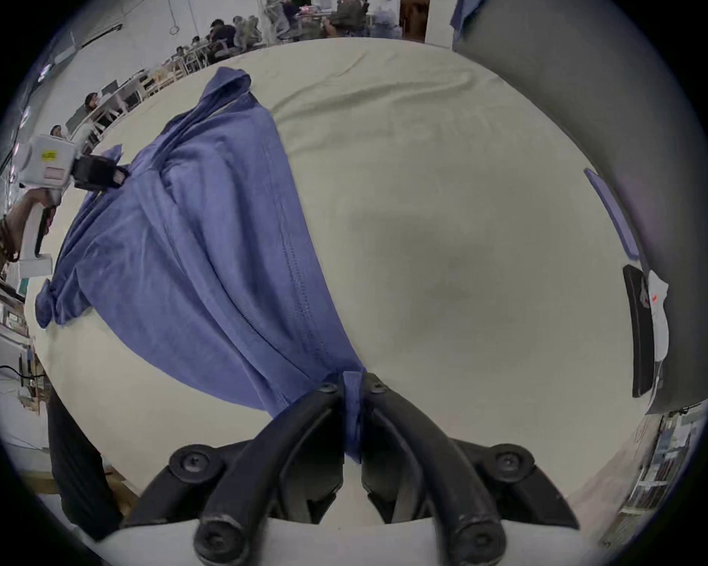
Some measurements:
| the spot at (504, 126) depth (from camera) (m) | 0.206 |
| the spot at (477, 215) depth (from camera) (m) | 0.149 |
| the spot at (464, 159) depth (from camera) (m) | 0.168 |
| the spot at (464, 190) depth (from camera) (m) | 0.154 |
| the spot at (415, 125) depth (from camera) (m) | 0.186 |
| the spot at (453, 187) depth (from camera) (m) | 0.154 |
